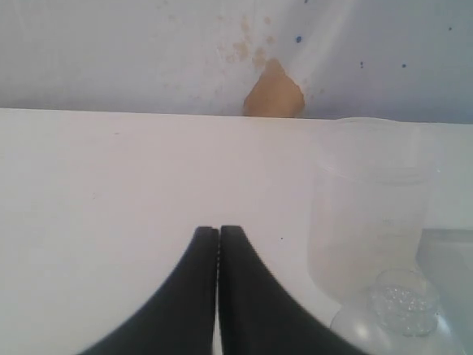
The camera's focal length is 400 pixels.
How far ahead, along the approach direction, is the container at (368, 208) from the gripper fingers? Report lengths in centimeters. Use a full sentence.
Depth-wise, along the approach, the container at (368, 208) lies in front of the fingers by 16.1 cm.
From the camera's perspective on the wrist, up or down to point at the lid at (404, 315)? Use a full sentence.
To be aimed dead at the lid at (404, 315), I should move in my camera view down.
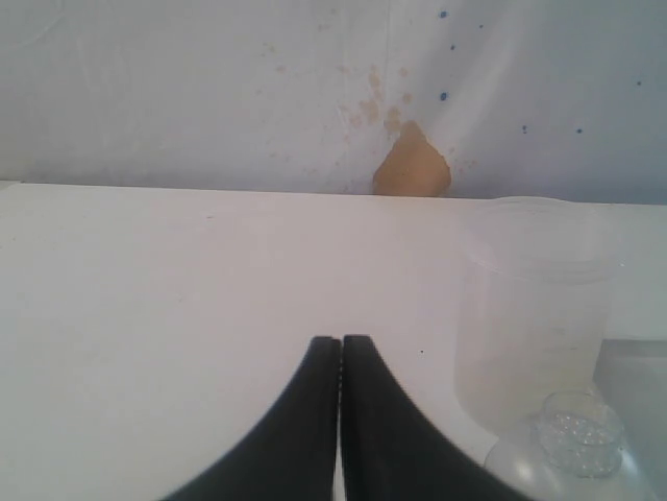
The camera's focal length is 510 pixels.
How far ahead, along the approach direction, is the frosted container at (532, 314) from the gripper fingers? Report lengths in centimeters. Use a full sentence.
Depth-wise, along the approach, the frosted container at (532, 314) lies in front of the fingers by 16.1 cm.
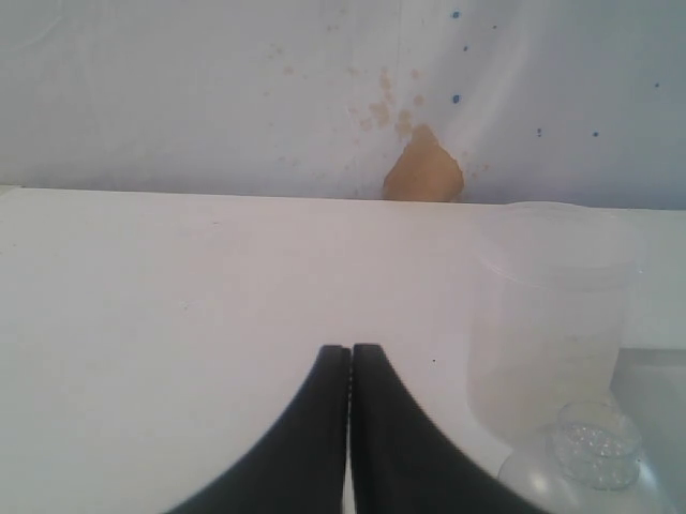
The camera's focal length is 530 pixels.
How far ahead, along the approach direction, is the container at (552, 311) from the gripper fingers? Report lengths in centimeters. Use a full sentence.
Depth-wise, along the approach, the container at (552, 311) lies in front of the fingers by 15.9 cm.
